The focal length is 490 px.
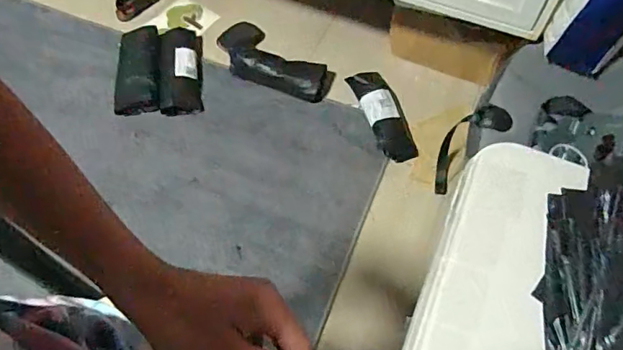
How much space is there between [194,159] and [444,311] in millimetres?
1076

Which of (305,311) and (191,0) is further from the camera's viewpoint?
(191,0)

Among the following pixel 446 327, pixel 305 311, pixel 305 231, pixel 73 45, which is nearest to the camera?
pixel 446 327

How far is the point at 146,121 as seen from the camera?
4.512ft

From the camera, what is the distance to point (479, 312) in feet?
1.14

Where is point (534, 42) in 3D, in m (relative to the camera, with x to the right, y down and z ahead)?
(0.520, -0.309, 1.086)

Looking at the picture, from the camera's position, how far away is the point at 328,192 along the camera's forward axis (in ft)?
4.12

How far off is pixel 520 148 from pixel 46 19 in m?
1.55

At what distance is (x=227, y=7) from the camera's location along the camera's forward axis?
1549 millimetres

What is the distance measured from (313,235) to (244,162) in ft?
0.96

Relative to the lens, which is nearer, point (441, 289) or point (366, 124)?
point (441, 289)

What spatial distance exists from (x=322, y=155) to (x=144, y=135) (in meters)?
0.48

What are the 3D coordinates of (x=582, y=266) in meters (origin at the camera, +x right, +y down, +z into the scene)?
(0.197, 0.067, 0.338)

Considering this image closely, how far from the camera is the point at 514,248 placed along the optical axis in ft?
1.20

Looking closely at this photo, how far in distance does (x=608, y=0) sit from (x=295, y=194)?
82.2 cm

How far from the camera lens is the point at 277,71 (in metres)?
1.41

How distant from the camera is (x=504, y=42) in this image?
128.8 centimetres

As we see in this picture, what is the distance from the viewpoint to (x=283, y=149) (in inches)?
52.91

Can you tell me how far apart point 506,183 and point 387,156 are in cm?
87.2

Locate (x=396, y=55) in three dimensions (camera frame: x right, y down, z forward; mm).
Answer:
(262, -368, 1470)

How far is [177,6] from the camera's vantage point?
1.55 metres

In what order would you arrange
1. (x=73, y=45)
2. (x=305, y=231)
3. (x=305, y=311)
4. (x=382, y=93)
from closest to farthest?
(x=305, y=311) → (x=305, y=231) → (x=382, y=93) → (x=73, y=45)

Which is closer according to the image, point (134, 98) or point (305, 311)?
point (305, 311)
